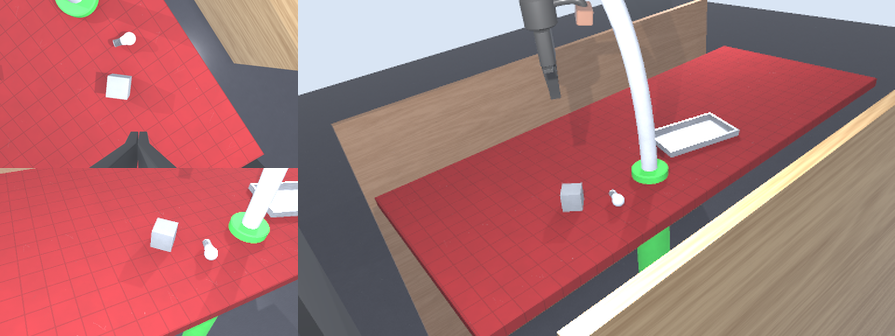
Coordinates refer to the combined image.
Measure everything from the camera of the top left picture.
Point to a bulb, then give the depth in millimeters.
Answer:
(125, 39), 395 millimeters

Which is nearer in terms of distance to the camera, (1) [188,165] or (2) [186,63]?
(2) [186,63]

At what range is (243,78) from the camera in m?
1.29

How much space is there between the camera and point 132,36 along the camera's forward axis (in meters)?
0.40

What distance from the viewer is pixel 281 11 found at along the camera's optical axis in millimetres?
596

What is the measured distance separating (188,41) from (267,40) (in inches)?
20.84

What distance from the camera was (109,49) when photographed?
424 mm

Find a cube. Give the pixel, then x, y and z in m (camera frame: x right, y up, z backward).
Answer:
[118,86], at (-0.063, -0.005, -0.391)

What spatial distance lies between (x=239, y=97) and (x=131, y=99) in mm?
1102

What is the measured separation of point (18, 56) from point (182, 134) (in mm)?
424

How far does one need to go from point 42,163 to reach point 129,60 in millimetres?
343

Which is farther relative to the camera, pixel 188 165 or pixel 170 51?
pixel 188 165

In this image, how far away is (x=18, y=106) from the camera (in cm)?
45.2

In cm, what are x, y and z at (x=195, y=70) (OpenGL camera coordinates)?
(10.6, 3.1, -42.6)

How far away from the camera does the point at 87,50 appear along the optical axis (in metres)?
0.43

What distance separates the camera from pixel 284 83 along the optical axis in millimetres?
1286

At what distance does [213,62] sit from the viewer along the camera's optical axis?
4.191 feet

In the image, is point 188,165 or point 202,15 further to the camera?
point 202,15

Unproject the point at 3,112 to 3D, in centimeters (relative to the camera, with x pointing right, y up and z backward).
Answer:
(-35.1, -6.8, -45.5)
